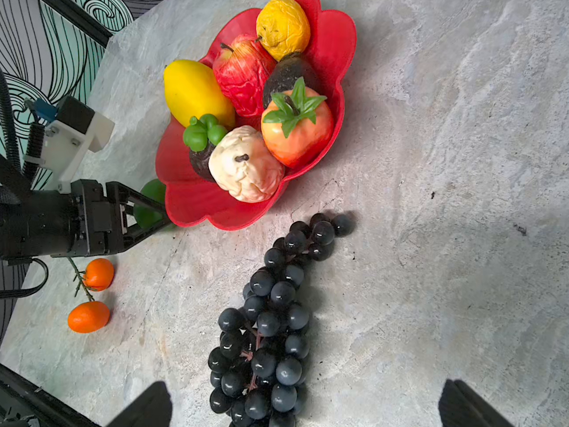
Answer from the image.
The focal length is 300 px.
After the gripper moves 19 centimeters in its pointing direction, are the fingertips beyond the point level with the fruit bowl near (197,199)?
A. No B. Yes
A

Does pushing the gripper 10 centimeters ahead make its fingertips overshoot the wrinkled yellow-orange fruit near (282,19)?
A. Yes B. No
B

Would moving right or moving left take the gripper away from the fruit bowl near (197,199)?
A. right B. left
A

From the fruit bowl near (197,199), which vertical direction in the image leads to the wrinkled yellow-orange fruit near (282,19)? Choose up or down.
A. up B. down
A

